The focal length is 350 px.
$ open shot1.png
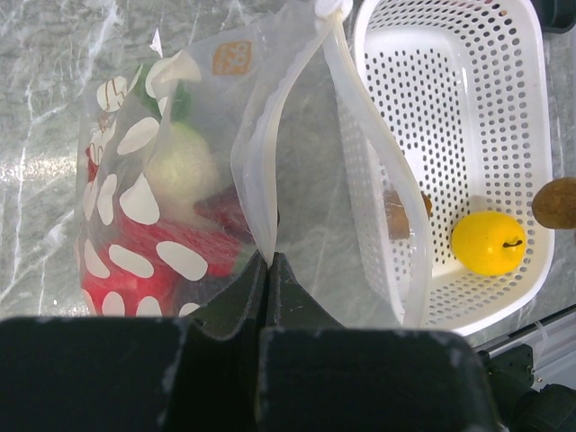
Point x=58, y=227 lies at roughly 0.299 m from the camera.
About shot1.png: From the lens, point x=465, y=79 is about 0.442 m away.
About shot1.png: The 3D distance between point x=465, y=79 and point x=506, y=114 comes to 0.067 m.
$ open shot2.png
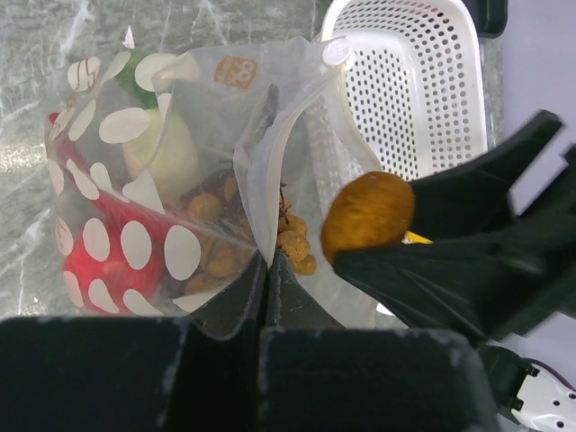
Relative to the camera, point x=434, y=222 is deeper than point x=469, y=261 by 0.076 m.
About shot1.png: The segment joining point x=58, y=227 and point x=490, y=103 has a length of 0.493 m.
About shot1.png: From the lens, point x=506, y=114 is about 0.419 m away.
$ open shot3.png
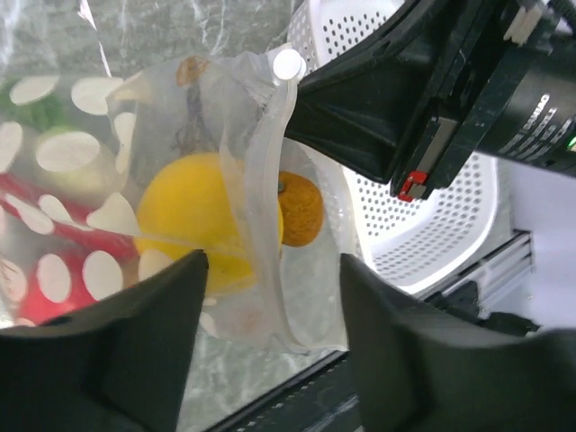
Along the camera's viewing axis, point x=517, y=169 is 0.666 m out.
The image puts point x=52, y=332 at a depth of 0.060 m.
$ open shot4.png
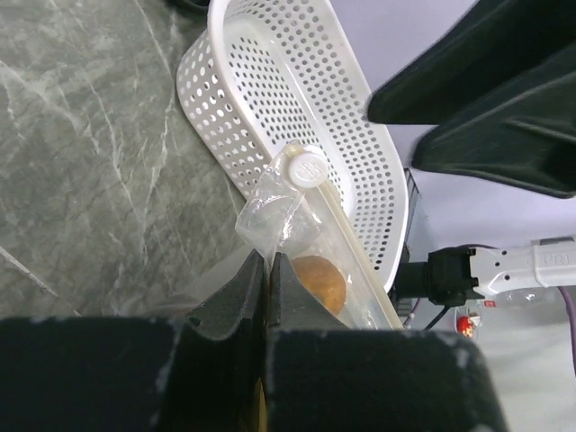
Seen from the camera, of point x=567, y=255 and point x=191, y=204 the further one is point x=567, y=255.
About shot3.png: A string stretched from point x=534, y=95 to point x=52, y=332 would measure 0.169 m.
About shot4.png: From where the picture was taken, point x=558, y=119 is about 0.126 m away.
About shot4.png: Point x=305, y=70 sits 0.455 m from the camera.
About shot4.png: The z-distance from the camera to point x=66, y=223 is 0.235 m.
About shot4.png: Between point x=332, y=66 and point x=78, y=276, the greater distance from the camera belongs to point x=332, y=66.
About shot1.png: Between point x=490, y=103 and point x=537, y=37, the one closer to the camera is point x=537, y=37.
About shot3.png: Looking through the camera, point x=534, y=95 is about 0.134 m away.
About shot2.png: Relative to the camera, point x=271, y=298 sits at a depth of 0.096 m.
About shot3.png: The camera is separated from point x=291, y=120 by 0.188 m.
